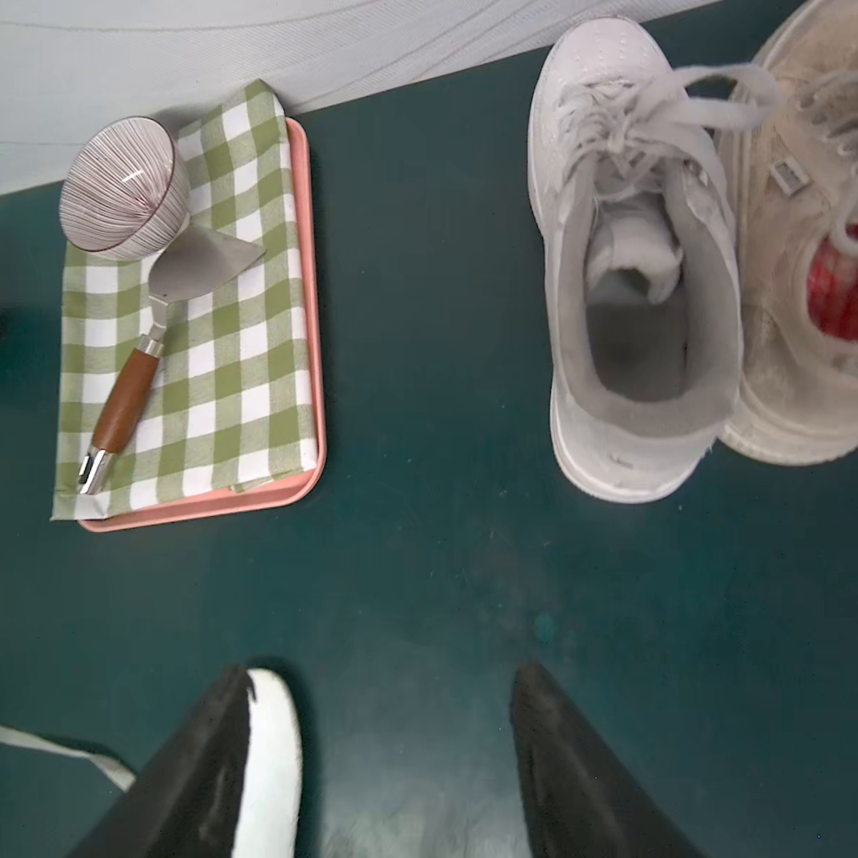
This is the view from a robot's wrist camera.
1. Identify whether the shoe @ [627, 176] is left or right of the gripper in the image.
Right
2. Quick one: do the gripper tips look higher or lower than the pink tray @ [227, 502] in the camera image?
Lower
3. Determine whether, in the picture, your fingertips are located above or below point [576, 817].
Above
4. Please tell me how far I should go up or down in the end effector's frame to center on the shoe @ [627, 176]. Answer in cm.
8.4 cm up
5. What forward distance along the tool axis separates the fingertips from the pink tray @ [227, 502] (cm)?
22.8 cm
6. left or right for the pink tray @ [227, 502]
Left
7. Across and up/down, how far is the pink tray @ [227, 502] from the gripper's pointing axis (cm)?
10.3 cm to the left, 11.9 cm down
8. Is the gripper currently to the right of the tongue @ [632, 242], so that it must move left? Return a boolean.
False
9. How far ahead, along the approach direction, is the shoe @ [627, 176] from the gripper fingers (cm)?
17.1 cm
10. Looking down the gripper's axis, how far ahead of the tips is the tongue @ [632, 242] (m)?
0.162 m
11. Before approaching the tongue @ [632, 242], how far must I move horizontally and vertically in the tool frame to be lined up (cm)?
11.7 cm to the right, 5.9 cm up
